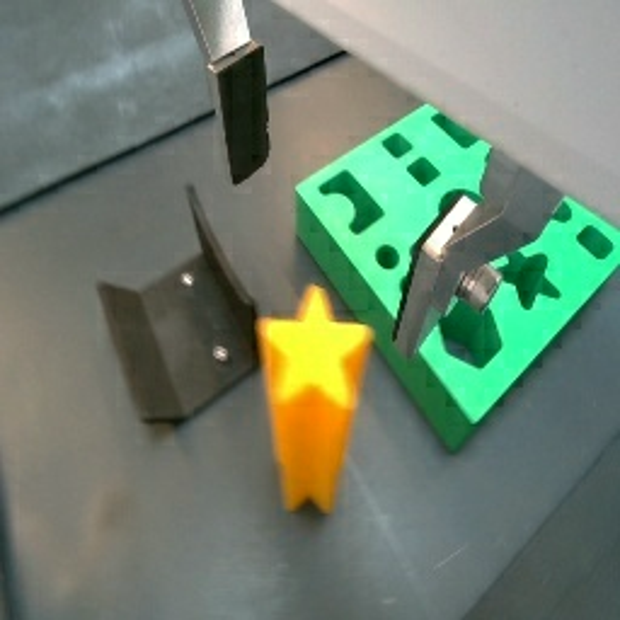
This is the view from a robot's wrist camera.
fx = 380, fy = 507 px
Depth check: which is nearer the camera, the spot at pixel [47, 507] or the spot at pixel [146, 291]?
The spot at pixel [47, 507], I think.
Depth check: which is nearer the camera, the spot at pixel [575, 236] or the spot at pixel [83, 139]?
The spot at pixel [575, 236], I think.
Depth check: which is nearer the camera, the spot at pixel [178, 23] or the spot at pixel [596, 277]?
The spot at pixel [596, 277], I think.
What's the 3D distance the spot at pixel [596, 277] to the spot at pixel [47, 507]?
Close to 47.8 cm.
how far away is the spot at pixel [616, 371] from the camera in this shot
Roughly 34.2 cm.
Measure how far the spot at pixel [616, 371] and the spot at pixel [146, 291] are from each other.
Close to 44.5 cm.
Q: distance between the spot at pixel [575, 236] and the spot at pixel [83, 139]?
I get 53.7 cm.
